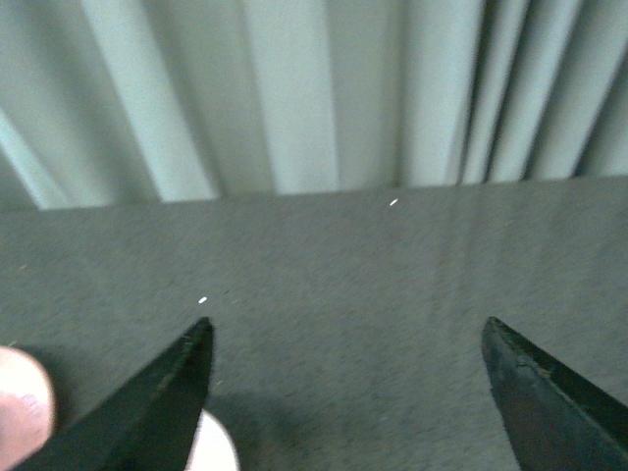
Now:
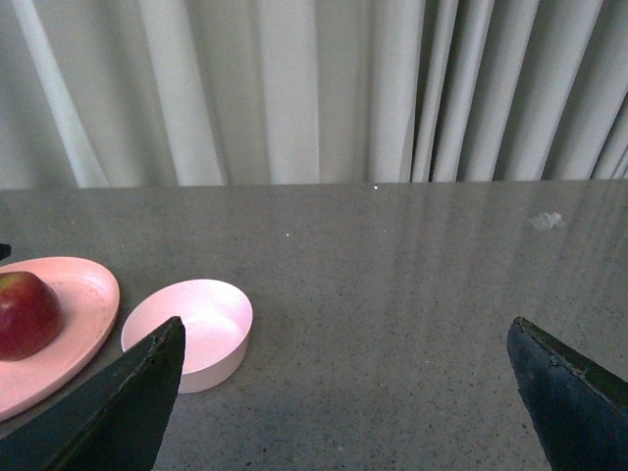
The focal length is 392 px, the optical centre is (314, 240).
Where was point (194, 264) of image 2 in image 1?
[168, 311]
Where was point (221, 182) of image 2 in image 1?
[211, 194]
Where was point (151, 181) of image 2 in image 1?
[127, 191]
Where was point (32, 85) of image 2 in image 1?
out of view
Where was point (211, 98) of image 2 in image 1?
[191, 95]
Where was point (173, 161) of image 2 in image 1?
[150, 169]
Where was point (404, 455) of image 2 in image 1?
out of view
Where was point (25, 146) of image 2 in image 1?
out of view
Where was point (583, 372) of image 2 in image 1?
on the gripper
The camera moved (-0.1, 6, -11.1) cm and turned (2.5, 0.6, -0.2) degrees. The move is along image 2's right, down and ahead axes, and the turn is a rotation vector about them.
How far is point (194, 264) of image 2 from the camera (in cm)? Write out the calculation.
In image 1: (168, 311)
Lens distortion: small
Without the rotation = (168, 311) rotated by (-2.5, -0.6, 0.2) degrees = (162, 329)
Disparity in y = 329 - 264 = 65 px
Pixels from centre = 329 - 240 = 89 px
Depth = (focal length * move down - pixels from centre * move ahead) / disparity = (392 * 6 - 89 * (-11.1)) / 65 = (2352 - (-987.9)) / 65 = 3339.9 / 65 = 51.4 cm
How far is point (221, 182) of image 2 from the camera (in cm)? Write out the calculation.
In image 1: (211, 194)
Lens distortion: small
Without the rotation = (211, 194) rotated by (-2.5, -0.6, 0.2) degrees = (207, 211)
Disparity in y = 211 - 182 = 29 px
Pixels from centre = 211 - 240 = -29 px
Depth = (focal length * move down - pixels from centre * move ahead) / disparity = (392 * 6 - (-29) * (-11.1)) / 29 = (2352 - 321.9) / 29 = 2030.1 / 29 = 70.0 cm
